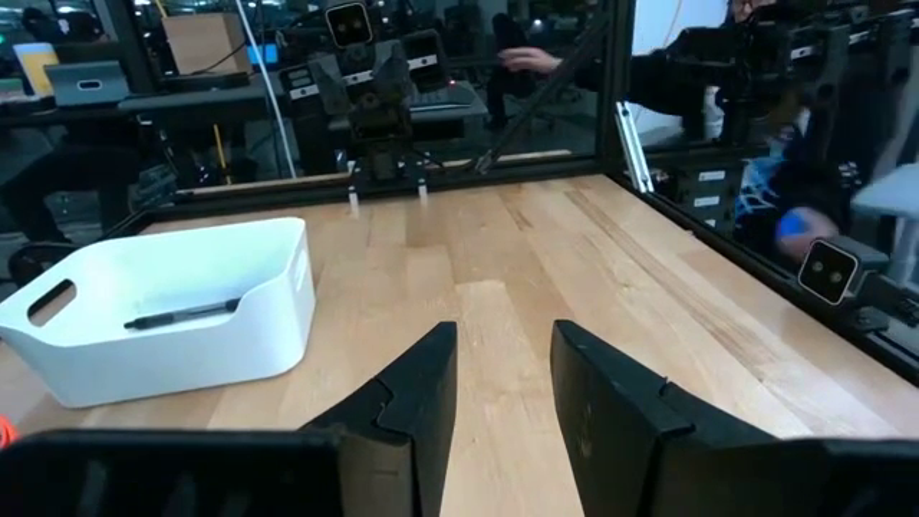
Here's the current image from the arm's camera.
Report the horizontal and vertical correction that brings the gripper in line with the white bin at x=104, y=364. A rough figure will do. left: 0.26 m; down: 0.12 m
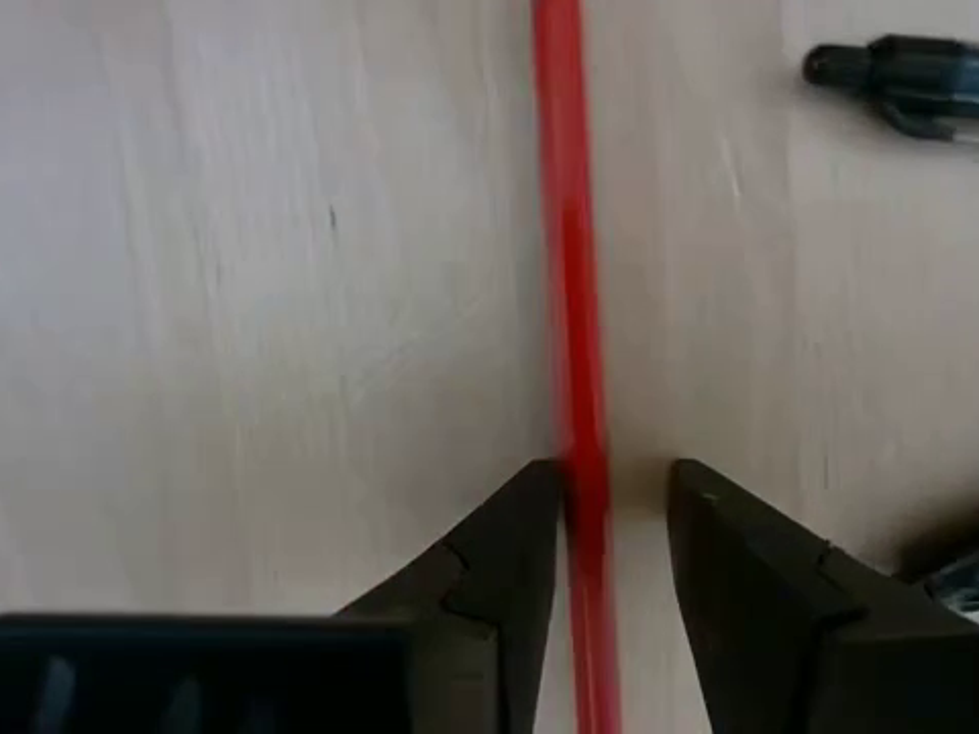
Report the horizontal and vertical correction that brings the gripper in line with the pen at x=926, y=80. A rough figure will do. right: 0.04 m; up: 0.06 m
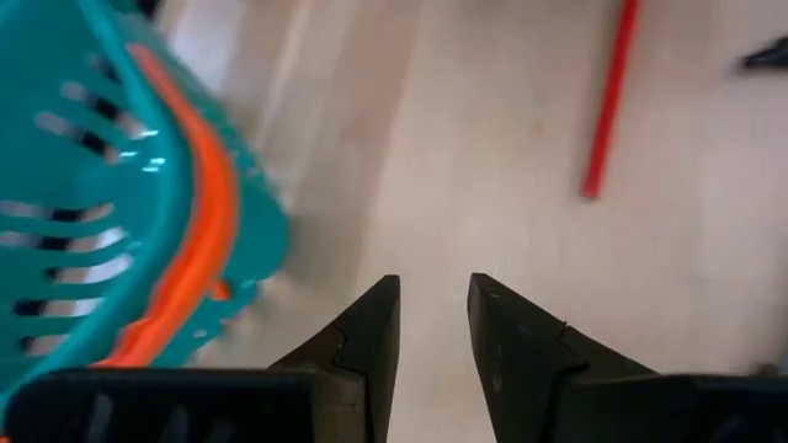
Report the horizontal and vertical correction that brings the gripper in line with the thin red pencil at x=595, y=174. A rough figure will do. right: 0.07 m; up: 0.02 m
